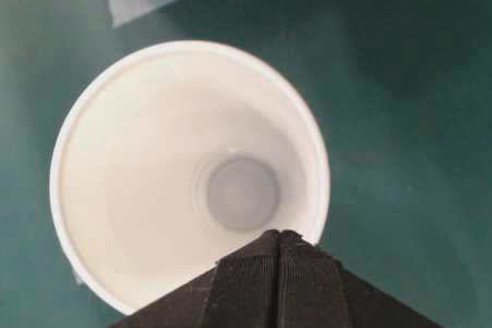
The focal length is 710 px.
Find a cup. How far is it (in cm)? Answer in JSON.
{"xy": [166, 155], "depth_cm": 22.0}
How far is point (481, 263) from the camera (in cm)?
24.1
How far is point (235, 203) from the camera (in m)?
0.240
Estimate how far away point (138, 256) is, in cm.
20.4
